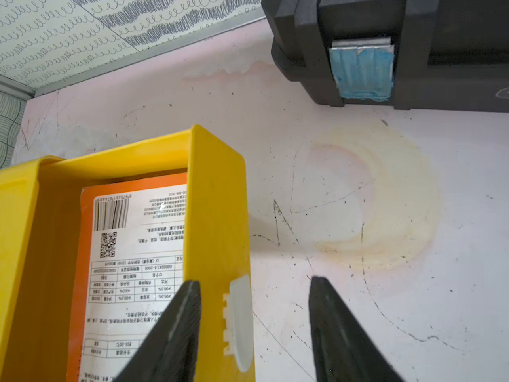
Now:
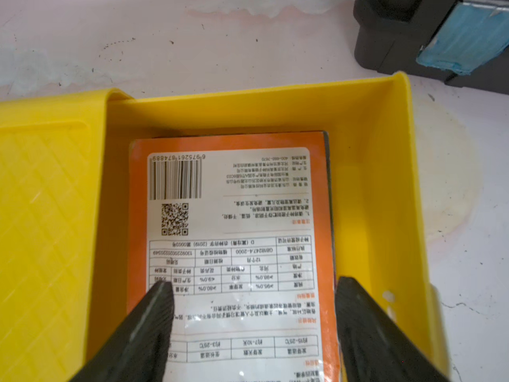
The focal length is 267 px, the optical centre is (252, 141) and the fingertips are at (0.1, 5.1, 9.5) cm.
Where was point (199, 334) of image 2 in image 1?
[117, 335]
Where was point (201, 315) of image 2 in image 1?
[119, 320]
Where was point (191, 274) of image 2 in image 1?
[114, 286]
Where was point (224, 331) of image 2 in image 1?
[134, 334]
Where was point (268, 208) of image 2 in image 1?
[170, 233]
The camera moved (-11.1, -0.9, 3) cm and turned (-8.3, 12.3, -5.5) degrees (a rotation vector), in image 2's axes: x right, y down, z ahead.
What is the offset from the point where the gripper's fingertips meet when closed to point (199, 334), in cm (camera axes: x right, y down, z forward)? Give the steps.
Same point in image 1: (117, 335)
Lens distortion: small
With the camera's turn undone = (117, 335) rotated by (8.3, -12.3, 5.5) degrees = (34, 287)
Disparity in x = 34 - 199 = -165 px
Pixels from centre = 34 - 252 = -218 px
Depth = (focal length · move right - pixels from centre · move ahead) / disparity = (267 · (-11.1) - (-218) · 3) / (-165) = (-2963.7 - (-654)) / (-165) = -2309.7 / (-165) = 14.0 cm
Right of the camera ≈ -2.8 cm
Down from the camera ≈ 9.4 cm
From the fingertips = (right, down, depth) - fingertips = (-2.8, 9.4, 14.0) - (0.1, 5.1, 9.5) = (-2.9, 4.3, 4.5) cm
Would closing now pinch that exact spot? no
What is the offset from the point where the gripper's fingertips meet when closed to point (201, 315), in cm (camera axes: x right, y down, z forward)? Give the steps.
Same point in image 1: (119, 320)
Lens distortion: small
With the camera's turn undone = (119, 320) rotated by (8.3, -12.3, 5.5) degrees = (37, 273)
Disparity in x = 37 - 201 = -164 px
Pixels from centre = 37 - 252 = -215 px
Depth = (focal length · move right - pixels from centre · move ahead) / disparity = (267 · (-11.1) - (-215) · 3) / (-164) = (-2963.7 - (-645)) / (-164) = -2318.7 / (-164) = 14.1 cm
Right of the camera ≈ -2.7 cm
Down from the camera ≈ 8.6 cm
From the fingertips = (right, down, depth) - fingertips = (-2.7, 8.6, 14.1) - (0.1, 5.1, 9.5) = (-2.8, 3.5, 4.6) cm
Would closing now pinch that exact spot? no
